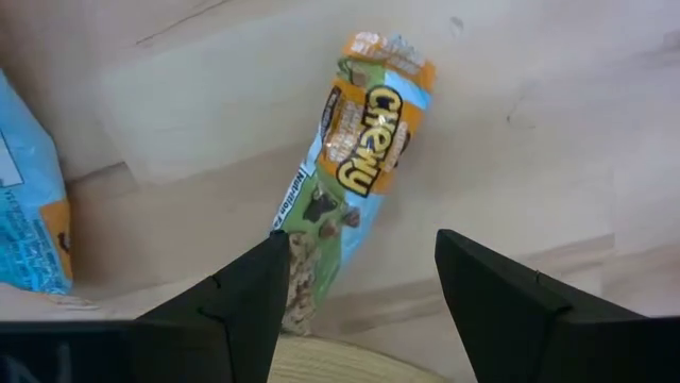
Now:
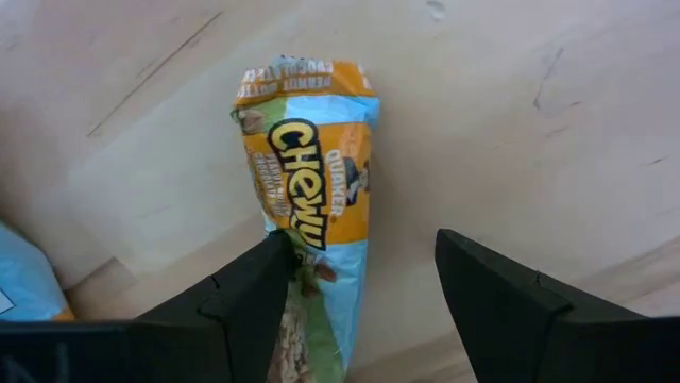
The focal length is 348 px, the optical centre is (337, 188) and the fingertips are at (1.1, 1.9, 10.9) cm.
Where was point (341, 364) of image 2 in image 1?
[328, 289]
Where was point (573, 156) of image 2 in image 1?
[522, 165]
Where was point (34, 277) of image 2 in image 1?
[44, 162]
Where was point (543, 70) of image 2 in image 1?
[518, 95]
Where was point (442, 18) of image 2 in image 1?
[458, 35]
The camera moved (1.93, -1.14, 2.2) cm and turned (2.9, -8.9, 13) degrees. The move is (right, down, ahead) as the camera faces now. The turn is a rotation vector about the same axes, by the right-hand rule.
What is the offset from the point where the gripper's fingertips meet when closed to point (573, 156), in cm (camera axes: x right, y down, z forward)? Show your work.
Match in image 1: (522, 165)
Lens distortion: small
With the camera's turn undone = (522, 165) rotated by (-2.9, 8.9, -13) degrees = (587, 130)
Disparity in y = 130 − 156 = -26 px
Pixels from centre = 130 − 188 = -58 px
Depth = (focal length × move down − pixels from centre × move ahead) ÷ disparity = (348 × (-1.14) − (-58) × 2.2) ÷ (-26) = (-396.72 − (-127.6)) ÷ (-26) = -269.12 ÷ (-26) = 10.4 cm
Right of the camera = (x − centre x) × depth ÷ focal length = (573 − 337) × 10.4 ÷ 348 = 7.1 cm
Down from the camera = (y − centre y) × depth ÷ focal length = (156 − 188) × 10.4 ÷ 348 = -1.0 cm
Offset = (right, down, depth) − fingertips = (7.1, -1.0, 10.4) − (1.1, 1.9, 10.9) = (6.0, -2.9, -0.5) cm
If I closed now, would that point be between the fingertips? no
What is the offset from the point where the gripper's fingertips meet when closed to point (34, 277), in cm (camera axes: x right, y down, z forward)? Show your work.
Match in image 1: (44, 162)
Lens distortion: small
With the camera's turn undone = (44, 162) rotated by (-2.9, 8.9, -13) degrees = (129, 235)
Disparity in x = 129 − 34 = 95 px
Pixels from centre = 129 − 337 = -208 px
Depth = (focal length × move right − pixels from centre × move ahead) ÷ disparity = (348 × 1.93 − (-208) × 2.2) ÷ 95 = (671.64 − (-457.6)) ÷ 95 = 1129.24 ÷ 95 = 11.9 cm
Right of the camera = (x − centre x) × depth ÷ focal length = (34 − 337) × 11.9 ÷ 348 = -10.4 cm
Down from the camera = (y − centre y) × depth ÷ focal length = (277 − 188) × 11.9 ÷ 348 = 3.0 cm
Offset = (right, down, depth) − fingertips = (-10.4, 3.0, 11.9) − (1.1, 1.9, 10.9) = (-11.5, 1.1, 1.0) cm
If I closed now, would that point be between the fingertips? no
